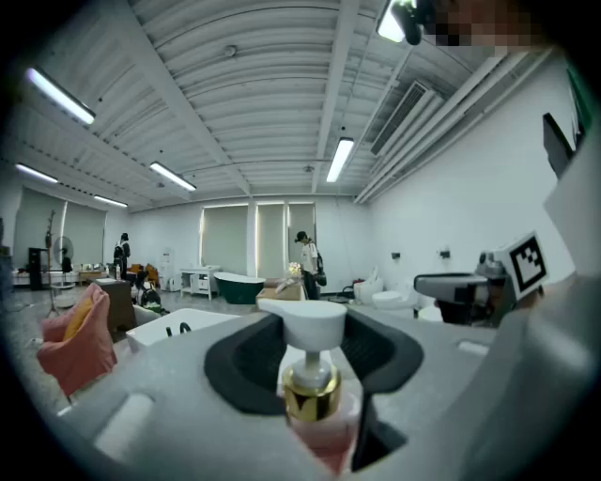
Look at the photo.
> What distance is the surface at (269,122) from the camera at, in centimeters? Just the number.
161.7
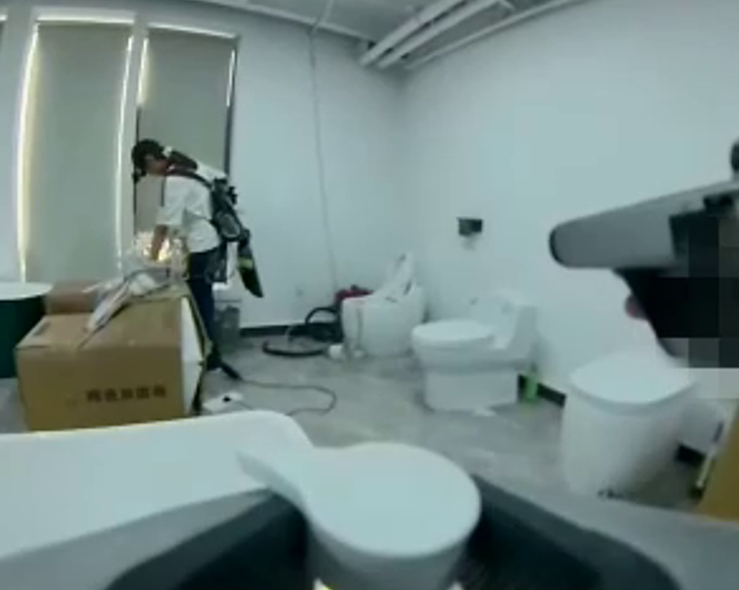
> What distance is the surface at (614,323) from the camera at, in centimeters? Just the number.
188.0
